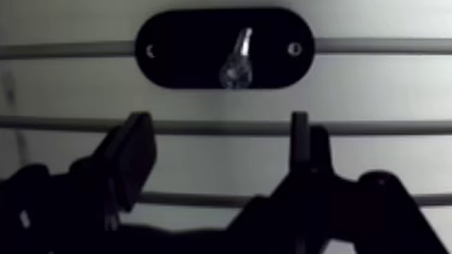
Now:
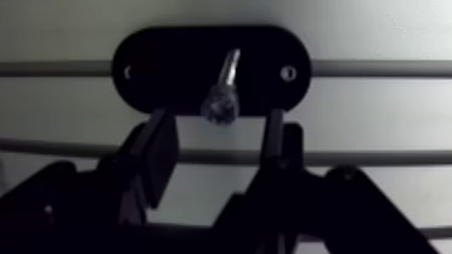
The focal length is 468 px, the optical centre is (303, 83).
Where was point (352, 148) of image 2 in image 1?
[352, 119]
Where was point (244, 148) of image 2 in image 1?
[257, 119]
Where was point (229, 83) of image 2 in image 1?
[243, 54]
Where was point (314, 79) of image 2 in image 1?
[317, 55]
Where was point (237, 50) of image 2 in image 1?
[249, 29]
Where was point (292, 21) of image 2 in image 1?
[297, 3]
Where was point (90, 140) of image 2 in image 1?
[112, 115]
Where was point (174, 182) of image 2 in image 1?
[189, 154]
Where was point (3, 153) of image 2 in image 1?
[26, 131]
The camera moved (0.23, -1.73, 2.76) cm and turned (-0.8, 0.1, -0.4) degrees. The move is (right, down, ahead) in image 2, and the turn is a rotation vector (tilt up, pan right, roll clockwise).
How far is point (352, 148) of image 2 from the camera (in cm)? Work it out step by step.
Same point in image 1: (352, 119)
Lens distortion: small
Without the rotation = (352, 119) rotated by (0.8, -0.1, 0.4) degrees = (351, 113)
Shift in y = 113 − 148 = -35 px
Pixels from centre = 113 − 83 = 30 px
Depth = (focal length × move down − pixels from centre × move ahead) / shift = (468 × (-1.73) − 30 × 2.76) / (-35) = (-809.64 − 82.8) / (-35) = -892.44 / (-35) = 25.5 cm
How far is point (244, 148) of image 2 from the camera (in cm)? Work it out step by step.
Same point in image 1: (257, 119)
Lens distortion: small
Without the rotation = (257, 119) rotated by (0.8, -0.1, 0.4) degrees = (256, 112)
Shift in y = 112 − 148 = -36 px
Pixels from centre = 112 − 83 = 29 px
Depth = (focal length × move down − pixels from centre × move ahead) / shift = (468 × (-1.73) − 29 × 2.76) / (-36) = (-809.64 − 80.04) / (-36) = -889.68 / (-36) = 24.7 cm
